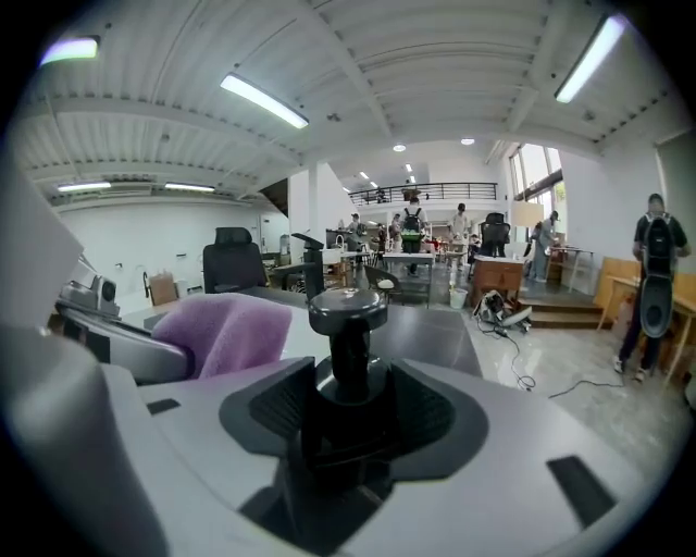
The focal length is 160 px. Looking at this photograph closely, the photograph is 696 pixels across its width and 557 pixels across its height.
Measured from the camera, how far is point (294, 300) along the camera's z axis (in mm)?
513

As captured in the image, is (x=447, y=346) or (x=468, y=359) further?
(x=447, y=346)

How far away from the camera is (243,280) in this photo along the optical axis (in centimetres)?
127.1

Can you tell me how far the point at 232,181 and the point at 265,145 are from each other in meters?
1.856

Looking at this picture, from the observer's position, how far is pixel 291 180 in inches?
136.99

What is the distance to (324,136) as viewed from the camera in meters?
2.353

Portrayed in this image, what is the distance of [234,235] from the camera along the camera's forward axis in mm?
1249

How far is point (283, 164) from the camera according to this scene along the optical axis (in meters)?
3.140

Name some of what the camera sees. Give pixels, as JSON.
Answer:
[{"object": "cloth", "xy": [224, 331]}]

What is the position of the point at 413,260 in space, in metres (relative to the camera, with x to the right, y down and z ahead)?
(0.891, -0.279, 2.280)

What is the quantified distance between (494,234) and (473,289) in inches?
36.28

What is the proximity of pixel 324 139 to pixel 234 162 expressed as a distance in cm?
207.0

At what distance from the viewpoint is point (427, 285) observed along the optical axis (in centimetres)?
236.3

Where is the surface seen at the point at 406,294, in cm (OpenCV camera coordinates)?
(82.8, 22.2, 244.1)

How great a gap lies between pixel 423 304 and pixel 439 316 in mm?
2176

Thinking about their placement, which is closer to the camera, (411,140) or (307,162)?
(411,140)

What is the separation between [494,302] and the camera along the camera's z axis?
161.7 cm

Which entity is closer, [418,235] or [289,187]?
[418,235]
